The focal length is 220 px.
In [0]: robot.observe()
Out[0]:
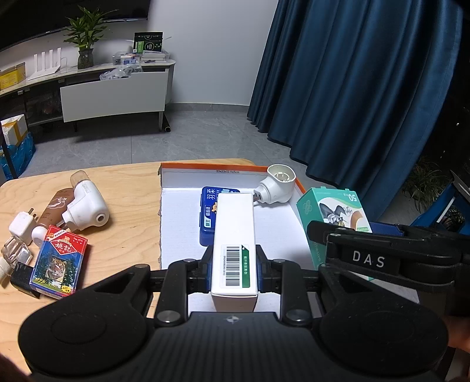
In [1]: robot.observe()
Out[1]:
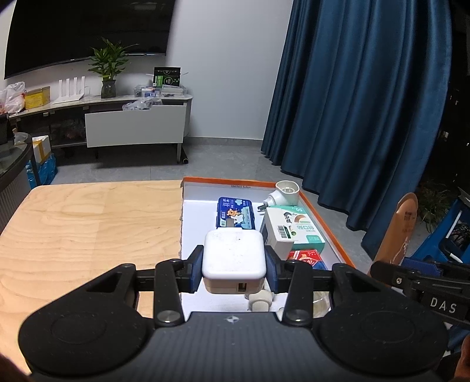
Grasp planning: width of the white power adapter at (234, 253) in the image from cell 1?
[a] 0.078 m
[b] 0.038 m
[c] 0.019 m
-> [b] 0.038 m
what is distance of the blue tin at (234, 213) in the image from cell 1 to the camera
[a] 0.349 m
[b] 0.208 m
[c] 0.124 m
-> [a] 0.349 m
